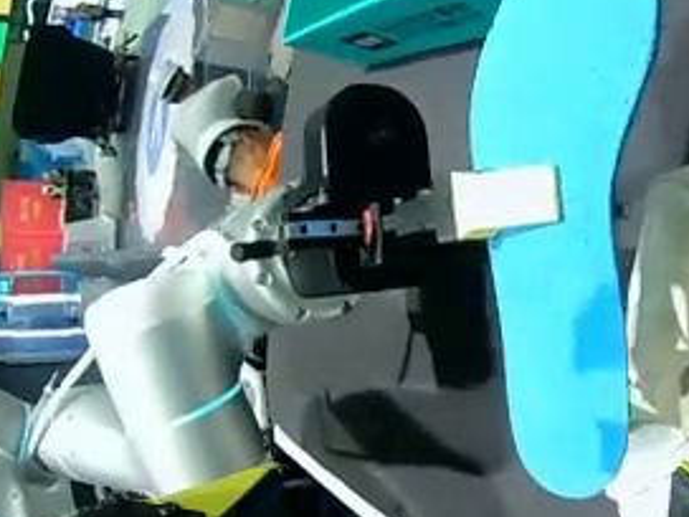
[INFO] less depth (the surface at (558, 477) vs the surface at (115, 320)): the surface at (558, 477)
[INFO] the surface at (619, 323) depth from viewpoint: 17 cm
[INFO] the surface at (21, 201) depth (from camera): 653 cm
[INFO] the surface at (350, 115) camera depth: 28 cm
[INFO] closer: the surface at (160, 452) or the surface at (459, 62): the surface at (160, 452)
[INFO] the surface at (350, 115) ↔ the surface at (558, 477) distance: 21 cm
